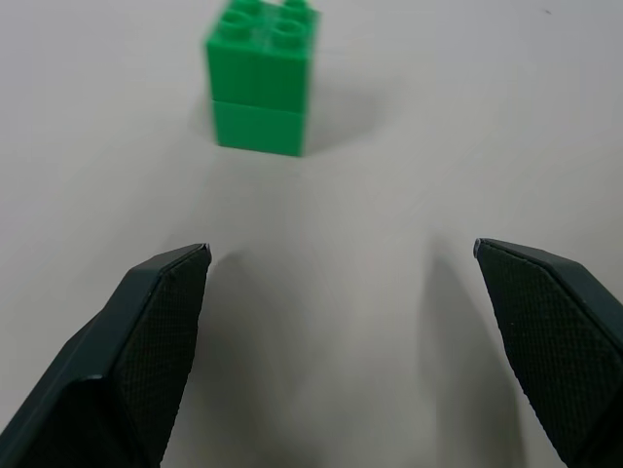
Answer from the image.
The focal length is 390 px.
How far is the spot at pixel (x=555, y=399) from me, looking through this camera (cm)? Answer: Approx. 6.9 cm.
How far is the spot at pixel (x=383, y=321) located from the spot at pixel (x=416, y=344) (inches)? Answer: Approx. 0.4 in.
